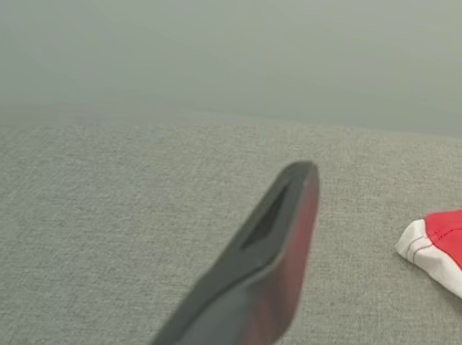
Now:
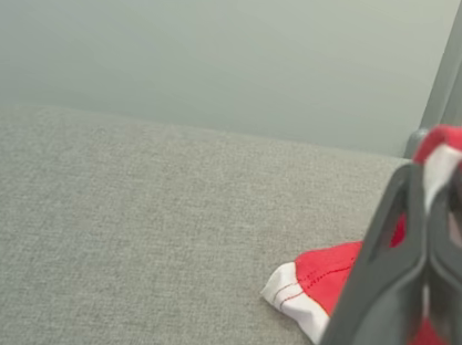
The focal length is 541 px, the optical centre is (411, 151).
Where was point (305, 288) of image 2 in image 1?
[434, 241]
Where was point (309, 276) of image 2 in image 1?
[437, 232]
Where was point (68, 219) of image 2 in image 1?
[230, 195]
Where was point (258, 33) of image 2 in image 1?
[360, 41]
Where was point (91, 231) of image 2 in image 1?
[250, 204]
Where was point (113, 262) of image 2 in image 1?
hidden
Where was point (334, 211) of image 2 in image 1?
[447, 185]
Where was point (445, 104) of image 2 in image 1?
out of view
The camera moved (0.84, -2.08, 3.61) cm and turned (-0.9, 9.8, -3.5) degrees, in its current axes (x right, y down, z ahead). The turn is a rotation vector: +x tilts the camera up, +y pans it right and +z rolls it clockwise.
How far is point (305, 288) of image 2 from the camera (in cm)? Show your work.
Match in image 1: (434, 241)
Lens distortion: small
With the camera's turn undone = (434, 241) rotated by (0.9, -9.8, 3.5) degrees = (336, 231)
Shift in y = 231 - 288 = -57 px
Pixels from centre = 231 - 151 = 80 px
Depth = (focal length * move down - pixels from centre * move ahead) / shift = (541 * (-2.08) - 80 * 3.61) / (-57) = (-1125.28 - 288.8) / (-57) = -1414.08 / (-57) = 24.8 cm
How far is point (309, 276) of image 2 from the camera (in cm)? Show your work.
Match in image 1: (437, 232)
Lens distortion: small
With the camera's turn undone = (437, 232) rotated by (0.9, -9.8, 3.5) degrees = (339, 222)
Shift in y = 222 - 276 = -54 px
Pixels from centre = 222 - 151 = 71 px
Depth = (focal length * move down - pixels from centre * move ahead) / shift = (541 * (-2.08) - 71 * 3.61) / (-54) = (-1125.28 - 256.31) / (-54) = -1381.59 / (-54) = 25.6 cm
